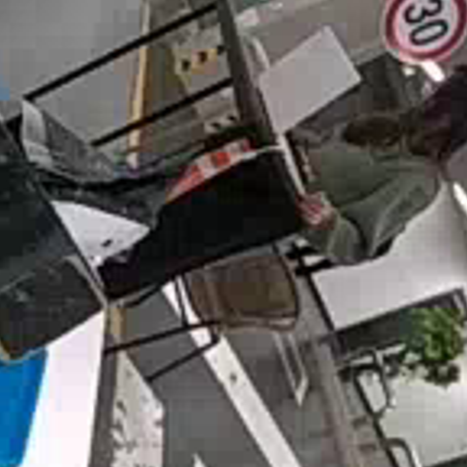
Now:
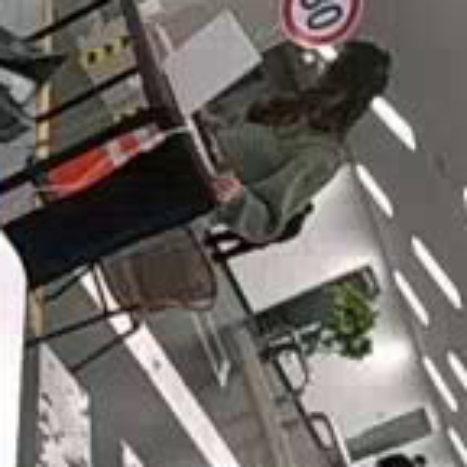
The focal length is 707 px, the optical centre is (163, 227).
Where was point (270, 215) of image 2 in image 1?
[361, 240]
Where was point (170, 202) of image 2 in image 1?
[259, 222]
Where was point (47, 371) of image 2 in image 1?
[123, 379]
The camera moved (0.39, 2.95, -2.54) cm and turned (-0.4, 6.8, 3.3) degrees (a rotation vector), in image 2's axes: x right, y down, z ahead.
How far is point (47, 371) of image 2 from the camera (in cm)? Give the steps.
Same point in image 1: (123, 379)
Lens distortion: small
Corrected for the turn = (123, 379) rotated by (0.4, -6.8, -3.3) degrees = (47, 380)
Shift in y = 380 - 371 = 9 px, too small to triangulate
Estimated depth ≈ 276.9 cm
